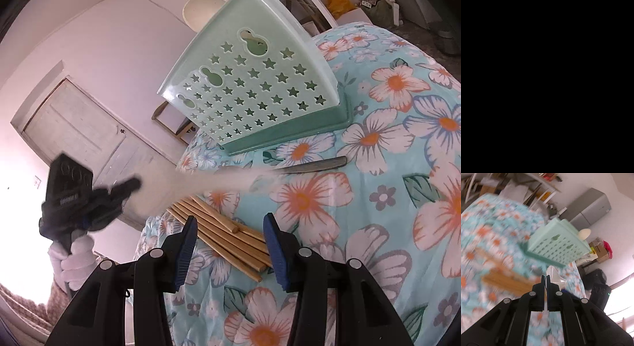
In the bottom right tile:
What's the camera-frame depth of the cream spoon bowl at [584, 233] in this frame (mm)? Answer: 226mm, roughly.
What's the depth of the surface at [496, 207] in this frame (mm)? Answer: 211mm, roughly.
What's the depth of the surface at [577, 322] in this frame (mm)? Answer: 41mm, roughly.
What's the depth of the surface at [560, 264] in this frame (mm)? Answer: 318mm, roughly.
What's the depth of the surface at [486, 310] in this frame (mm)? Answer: 94mm, roughly.
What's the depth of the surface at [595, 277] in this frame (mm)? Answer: 1294mm, roughly.
